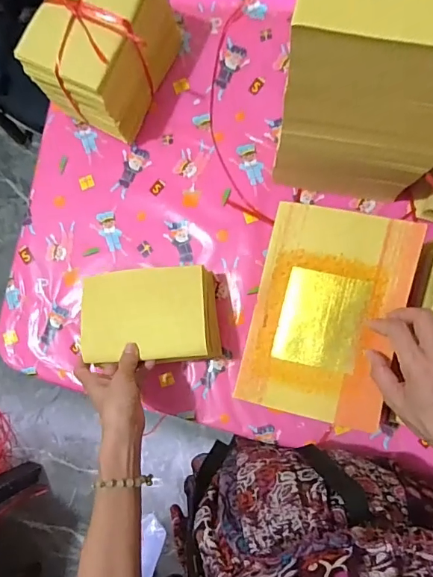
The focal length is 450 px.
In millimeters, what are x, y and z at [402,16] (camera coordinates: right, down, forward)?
(120, -174, 327)

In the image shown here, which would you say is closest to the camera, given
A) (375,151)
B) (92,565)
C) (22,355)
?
(92,565)

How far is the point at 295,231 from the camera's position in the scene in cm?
52.7

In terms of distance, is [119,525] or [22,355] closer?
[119,525]

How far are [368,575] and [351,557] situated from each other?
0.054 feet

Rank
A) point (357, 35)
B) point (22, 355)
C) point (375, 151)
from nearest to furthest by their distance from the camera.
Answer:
point (357, 35), point (375, 151), point (22, 355)

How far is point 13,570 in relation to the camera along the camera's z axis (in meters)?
1.250

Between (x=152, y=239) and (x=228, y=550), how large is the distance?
0.421 m

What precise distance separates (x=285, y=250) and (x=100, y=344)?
0.833 feet

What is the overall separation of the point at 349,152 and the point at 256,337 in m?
0.215

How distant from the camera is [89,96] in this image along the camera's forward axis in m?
0.570

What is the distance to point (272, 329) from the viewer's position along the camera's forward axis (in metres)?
0.520

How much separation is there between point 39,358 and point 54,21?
1.391ft

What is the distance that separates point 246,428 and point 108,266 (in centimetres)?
30.5

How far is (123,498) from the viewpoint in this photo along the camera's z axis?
0.422 m

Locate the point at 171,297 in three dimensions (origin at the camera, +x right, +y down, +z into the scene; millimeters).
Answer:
(-57, 14, 553)

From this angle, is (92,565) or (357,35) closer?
(357,35)

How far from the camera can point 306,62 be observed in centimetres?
36.7

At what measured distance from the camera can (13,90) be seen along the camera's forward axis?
1039mm

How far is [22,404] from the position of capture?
139.8 cm

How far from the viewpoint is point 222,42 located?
681 mm

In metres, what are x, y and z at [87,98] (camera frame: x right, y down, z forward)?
(-0.159, -0.228, 0.577)

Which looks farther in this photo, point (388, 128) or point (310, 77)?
point (388, 128)
